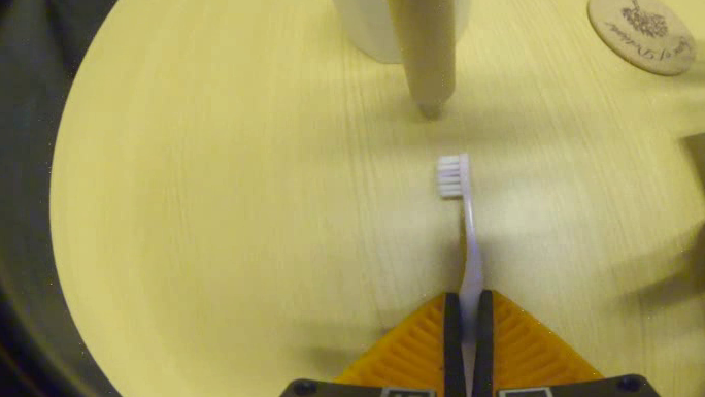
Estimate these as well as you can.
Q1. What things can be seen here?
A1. A toothbrush, an orange and black gripper, a light wooden tabletop, a round coaster-like disc with dark markings, a white rounded object, and a tan object with a narrow tip.

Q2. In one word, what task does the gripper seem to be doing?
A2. Grasping

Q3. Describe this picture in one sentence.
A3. A gripper with orange ribbed fingers holds a pale toothbrush over a light wooden round-edged table, with a few other objects near the edges of the view.

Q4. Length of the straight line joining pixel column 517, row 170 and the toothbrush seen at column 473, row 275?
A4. Around 6.4 centimeters

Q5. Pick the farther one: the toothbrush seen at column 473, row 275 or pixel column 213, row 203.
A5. Pixel column 213, row 203

